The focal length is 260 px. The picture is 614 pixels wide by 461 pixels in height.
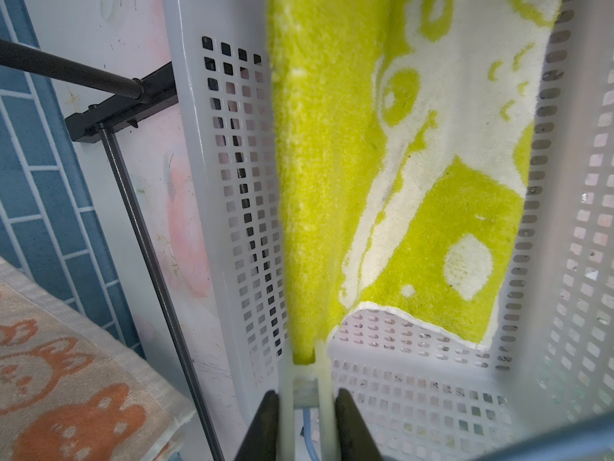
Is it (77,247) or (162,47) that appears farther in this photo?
(77,247)

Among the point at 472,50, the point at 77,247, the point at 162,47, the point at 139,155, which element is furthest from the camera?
the point at 77,247

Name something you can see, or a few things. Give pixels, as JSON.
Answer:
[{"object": "pale clothespin", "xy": [306, 389]}]

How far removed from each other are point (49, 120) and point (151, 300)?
0.28m

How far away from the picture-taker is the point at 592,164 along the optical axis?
0.549 ft

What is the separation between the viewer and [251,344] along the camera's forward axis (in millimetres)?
202

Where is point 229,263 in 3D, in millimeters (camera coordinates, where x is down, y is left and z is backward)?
(22, 54, -179)

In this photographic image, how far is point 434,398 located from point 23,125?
58.0 cm

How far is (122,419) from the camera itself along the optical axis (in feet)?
0.52

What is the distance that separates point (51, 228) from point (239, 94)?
38.4 cm

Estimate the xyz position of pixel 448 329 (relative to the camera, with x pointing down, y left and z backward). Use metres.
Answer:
(0.077, -0.117, -0.209)

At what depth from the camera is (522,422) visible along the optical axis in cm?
19.9

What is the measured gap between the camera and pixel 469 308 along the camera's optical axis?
7.88 inches

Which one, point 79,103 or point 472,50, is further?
point 79,103

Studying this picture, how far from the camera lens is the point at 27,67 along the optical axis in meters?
0.19

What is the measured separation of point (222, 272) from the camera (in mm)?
178

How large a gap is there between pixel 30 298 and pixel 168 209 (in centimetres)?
15.4

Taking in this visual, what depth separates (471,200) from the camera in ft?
0.60
